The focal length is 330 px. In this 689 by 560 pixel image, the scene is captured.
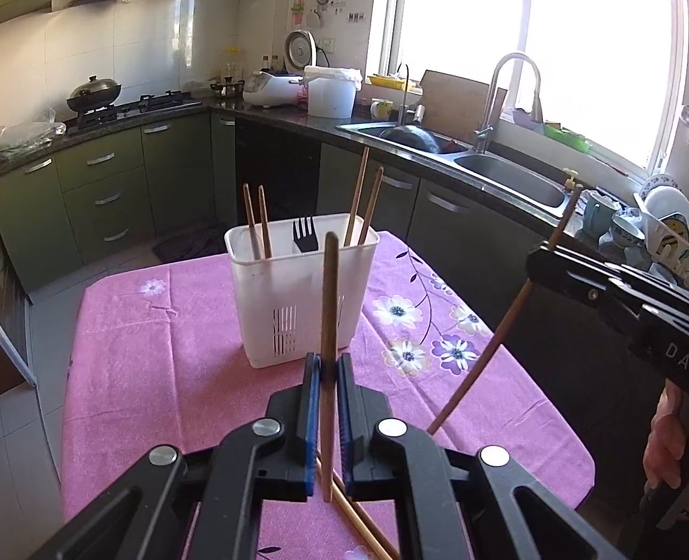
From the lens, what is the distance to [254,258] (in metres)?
0.282

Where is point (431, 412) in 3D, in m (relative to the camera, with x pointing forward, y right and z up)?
(0.348, 0.102, -0.151)

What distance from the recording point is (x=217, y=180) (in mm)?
1731

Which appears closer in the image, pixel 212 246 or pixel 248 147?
pixel 248 147

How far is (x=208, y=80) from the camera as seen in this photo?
1.828 metres

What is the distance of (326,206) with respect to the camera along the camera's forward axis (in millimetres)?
1180

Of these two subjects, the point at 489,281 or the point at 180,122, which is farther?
the point at 180,122

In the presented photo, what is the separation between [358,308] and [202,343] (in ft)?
0.662

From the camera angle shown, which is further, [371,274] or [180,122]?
[180,122]

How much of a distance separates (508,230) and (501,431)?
543 millimetres

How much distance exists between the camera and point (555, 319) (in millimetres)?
709

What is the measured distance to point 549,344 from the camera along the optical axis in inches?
29.10

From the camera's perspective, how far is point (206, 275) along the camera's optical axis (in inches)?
19.25

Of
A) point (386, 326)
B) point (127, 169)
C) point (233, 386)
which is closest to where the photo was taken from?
point (233, 386)

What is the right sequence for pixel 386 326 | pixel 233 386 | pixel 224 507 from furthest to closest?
pixel 386 326 → pixel 233 386 → pixel 224 507

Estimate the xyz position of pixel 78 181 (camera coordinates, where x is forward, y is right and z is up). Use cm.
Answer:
(114.4, -126.1, 48.2)

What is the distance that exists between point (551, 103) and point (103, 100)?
82.00 inches

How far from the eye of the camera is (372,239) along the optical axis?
326mm

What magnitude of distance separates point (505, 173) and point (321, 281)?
101.9 centimetres

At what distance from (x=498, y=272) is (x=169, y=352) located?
0.759 metres

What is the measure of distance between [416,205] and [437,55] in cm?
97.1

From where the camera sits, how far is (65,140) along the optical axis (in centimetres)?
99.7

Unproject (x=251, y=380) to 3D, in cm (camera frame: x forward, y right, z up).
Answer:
(35.4, -10.6, -11.5)
